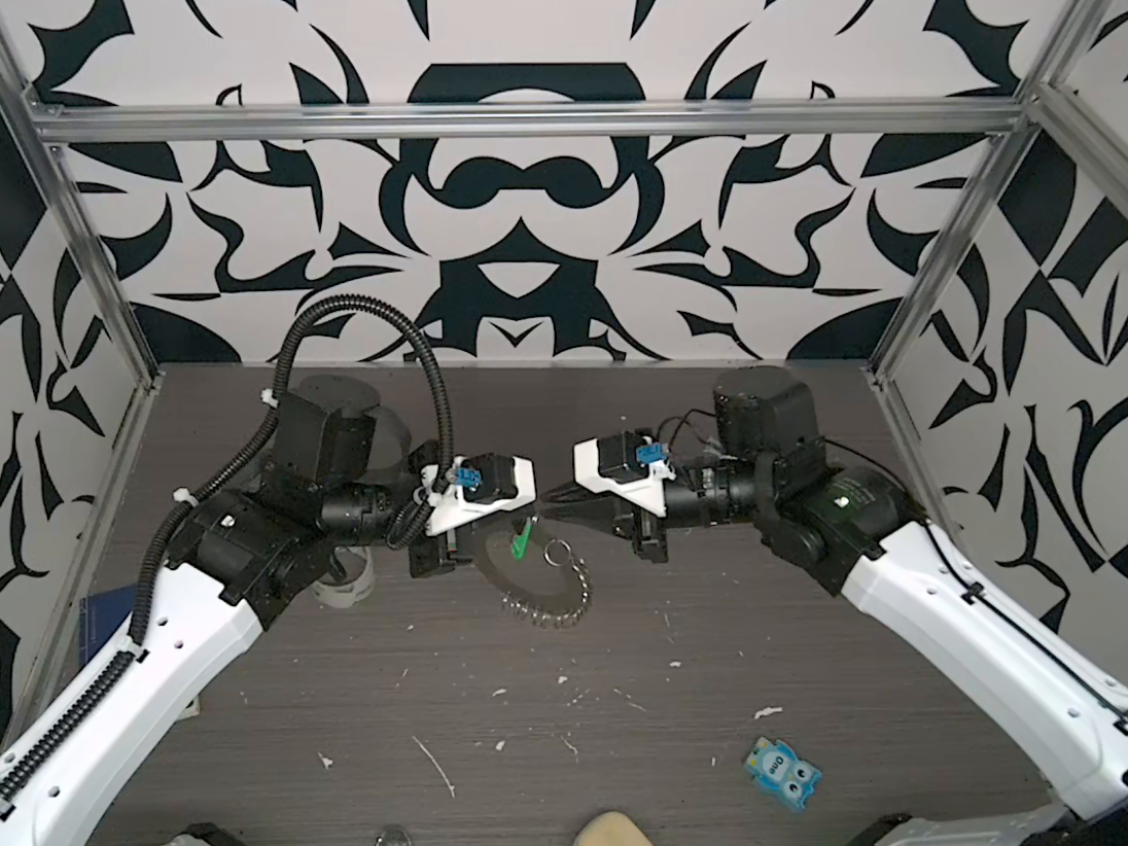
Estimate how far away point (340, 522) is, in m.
0.563
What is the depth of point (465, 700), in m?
0.899
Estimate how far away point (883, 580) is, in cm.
50.3
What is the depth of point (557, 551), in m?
0.682
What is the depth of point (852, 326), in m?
1.218
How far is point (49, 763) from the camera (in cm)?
41.4
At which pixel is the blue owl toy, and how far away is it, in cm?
(774, 766), 83.1 cm
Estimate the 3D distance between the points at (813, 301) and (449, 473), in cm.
87.5
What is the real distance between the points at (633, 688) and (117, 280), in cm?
91.1
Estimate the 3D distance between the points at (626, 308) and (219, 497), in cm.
83.1
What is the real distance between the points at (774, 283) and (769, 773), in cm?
70.4
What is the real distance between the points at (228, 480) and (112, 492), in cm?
69.7
